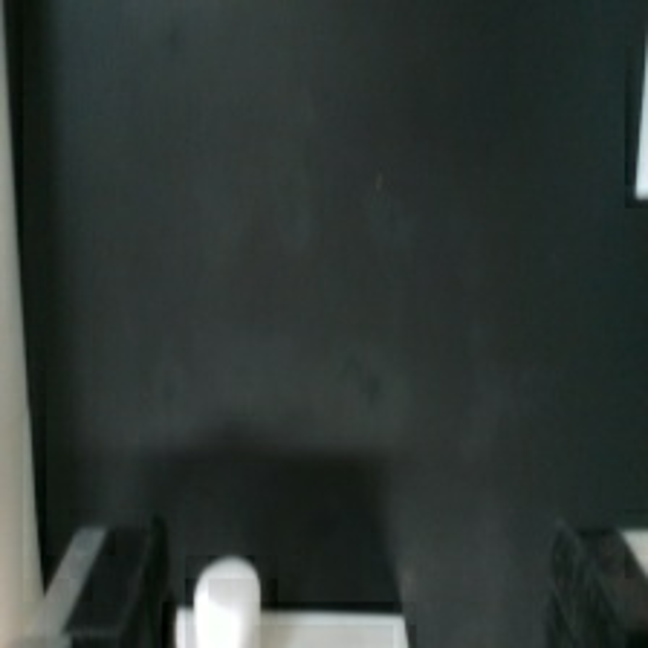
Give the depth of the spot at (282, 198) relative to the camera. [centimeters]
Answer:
~14.4 centimeters
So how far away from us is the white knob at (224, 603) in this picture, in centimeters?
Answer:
~13.0 centimeters
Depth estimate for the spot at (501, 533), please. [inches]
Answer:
~6.2 inches
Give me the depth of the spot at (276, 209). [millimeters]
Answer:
~144 millimeters
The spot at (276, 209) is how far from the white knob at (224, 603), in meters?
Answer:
~0.068 meters
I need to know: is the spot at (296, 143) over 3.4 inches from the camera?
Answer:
yes
